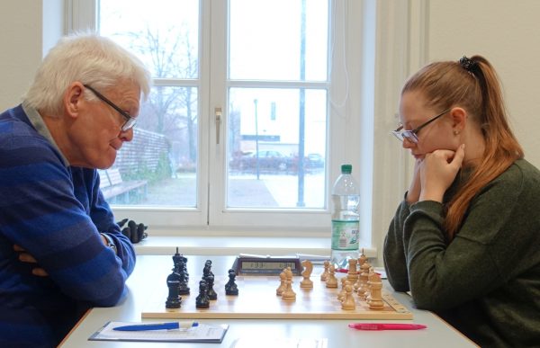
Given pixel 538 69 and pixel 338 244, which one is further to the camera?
pixel 538 69

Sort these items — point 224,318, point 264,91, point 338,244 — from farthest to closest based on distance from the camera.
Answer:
1. point 264,91
2. point 338,244
3. point 224,318

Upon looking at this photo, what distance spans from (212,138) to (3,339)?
5.70 ft

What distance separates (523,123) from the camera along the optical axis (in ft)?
8.45

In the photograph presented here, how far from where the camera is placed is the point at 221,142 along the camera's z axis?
299cm

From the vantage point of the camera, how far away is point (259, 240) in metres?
2.87

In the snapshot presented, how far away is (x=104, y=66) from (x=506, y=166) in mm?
1091

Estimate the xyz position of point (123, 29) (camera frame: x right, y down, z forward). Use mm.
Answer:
(-751, -745, 3029)

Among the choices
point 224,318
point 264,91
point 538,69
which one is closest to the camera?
point 224,318

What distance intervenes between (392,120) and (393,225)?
3.17 ft

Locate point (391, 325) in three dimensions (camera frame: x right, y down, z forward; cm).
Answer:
(26, 33, 129)

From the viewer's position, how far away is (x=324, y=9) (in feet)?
9.93

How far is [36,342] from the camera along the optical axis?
142cm

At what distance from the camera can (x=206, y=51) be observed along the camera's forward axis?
2.98m

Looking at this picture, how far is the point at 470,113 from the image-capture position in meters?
1.62

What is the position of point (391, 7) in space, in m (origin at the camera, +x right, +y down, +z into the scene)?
(0.55, -0.76, 2.70)

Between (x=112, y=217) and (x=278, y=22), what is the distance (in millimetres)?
1547

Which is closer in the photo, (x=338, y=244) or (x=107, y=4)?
(x=338, y=244)

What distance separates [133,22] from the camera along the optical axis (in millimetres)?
3031

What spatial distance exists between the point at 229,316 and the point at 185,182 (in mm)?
1765

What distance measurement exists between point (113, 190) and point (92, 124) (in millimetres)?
1453

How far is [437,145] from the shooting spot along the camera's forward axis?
5.43ft

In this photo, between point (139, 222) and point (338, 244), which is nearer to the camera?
point (338, 244)
